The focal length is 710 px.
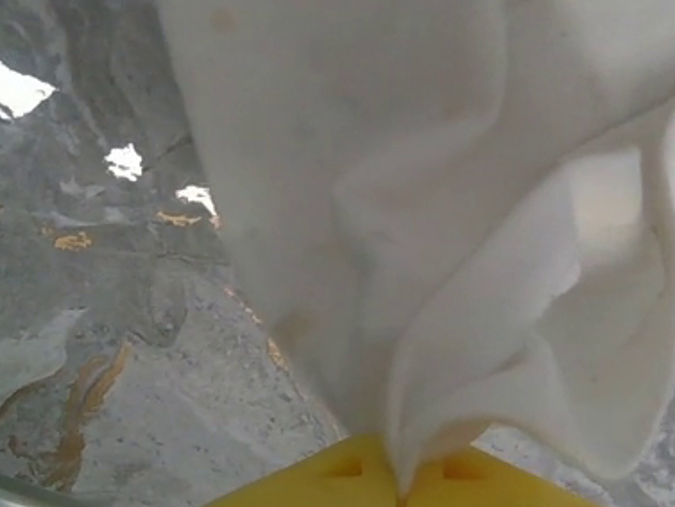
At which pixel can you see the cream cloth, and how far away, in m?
[525, 104], 0.130 m

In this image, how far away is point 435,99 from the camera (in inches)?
5.04

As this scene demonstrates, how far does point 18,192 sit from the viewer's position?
0.431ft

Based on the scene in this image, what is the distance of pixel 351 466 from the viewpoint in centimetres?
8.3

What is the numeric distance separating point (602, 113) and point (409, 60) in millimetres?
40

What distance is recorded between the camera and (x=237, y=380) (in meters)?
0.16

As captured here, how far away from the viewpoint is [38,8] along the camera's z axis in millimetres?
117

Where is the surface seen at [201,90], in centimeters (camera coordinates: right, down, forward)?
(-2.4, -2.9, 12.6)

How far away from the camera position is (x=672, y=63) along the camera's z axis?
0.425 ft

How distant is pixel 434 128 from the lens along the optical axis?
130mm

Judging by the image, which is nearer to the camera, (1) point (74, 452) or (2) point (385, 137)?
(2) point (385, 137)

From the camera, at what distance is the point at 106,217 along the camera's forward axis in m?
0.14

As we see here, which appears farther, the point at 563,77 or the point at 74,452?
the point at 74,452

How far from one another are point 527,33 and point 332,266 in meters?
0.06

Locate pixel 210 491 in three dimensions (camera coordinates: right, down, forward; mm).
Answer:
(-29, 56, 170)

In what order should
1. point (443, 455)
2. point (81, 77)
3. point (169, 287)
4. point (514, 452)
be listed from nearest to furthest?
point (443, 455), point (81, 77), point (169, 287), point (514, 452)

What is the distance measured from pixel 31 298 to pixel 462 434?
0.09 m

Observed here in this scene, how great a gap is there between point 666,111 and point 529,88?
0.094 feet
